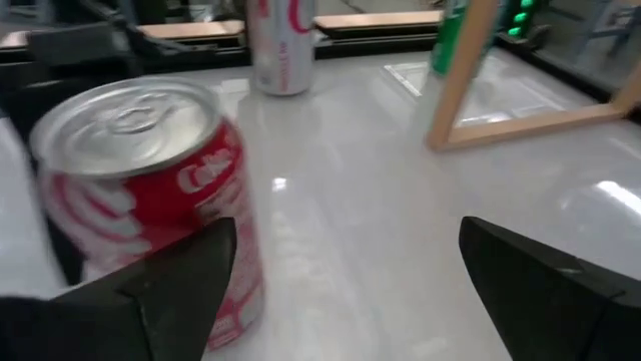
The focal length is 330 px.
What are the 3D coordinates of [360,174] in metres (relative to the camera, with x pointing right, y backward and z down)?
(0.034, -0.276, -0.005)

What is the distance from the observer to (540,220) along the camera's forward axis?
0.811 feet

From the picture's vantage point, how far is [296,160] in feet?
0.94

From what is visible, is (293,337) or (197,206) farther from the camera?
(293,337)

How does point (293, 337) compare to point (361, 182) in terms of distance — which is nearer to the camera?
point (293, 337)

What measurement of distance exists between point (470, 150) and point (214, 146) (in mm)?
270

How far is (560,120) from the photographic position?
33.7 cm

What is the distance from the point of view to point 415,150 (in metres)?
0.30

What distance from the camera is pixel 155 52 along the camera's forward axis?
1.256 feet

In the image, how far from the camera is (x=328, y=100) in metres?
0.36

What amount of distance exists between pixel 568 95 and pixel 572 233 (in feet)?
0.81

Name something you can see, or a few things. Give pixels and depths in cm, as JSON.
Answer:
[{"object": "can", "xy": [151, 191], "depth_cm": 9.4}]

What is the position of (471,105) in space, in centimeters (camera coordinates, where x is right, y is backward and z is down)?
(17.3, -37.0, -8.5)

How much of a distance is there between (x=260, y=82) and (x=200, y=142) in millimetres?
278

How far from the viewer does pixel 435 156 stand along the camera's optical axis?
0.981 feet

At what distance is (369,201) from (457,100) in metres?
0.11

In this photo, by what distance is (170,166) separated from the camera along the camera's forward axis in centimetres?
9.5
